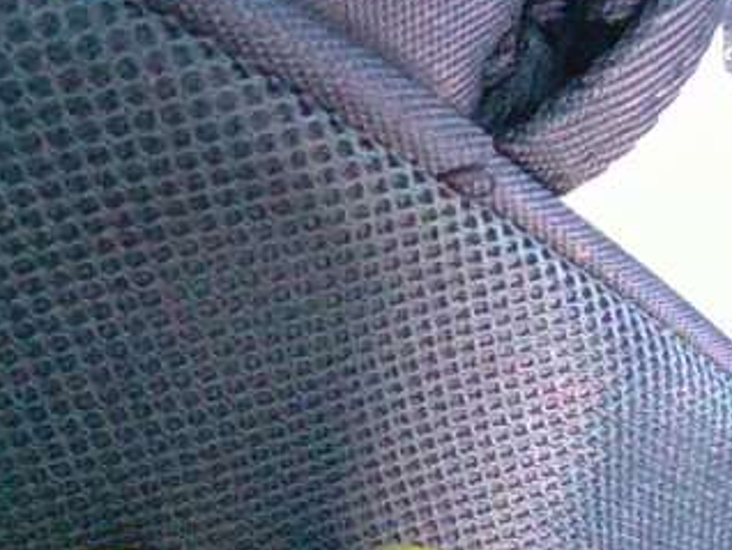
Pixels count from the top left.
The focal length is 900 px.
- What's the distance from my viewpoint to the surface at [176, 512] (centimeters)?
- ~8.7 cm.
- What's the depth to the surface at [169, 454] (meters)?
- ~0.084 m.
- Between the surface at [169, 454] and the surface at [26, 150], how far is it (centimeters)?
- ~3.2 cm.
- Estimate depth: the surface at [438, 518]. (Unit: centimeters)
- ~9.7 cm.
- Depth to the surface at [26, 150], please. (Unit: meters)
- ~0.069 m.
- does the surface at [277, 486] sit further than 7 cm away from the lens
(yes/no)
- Yes.
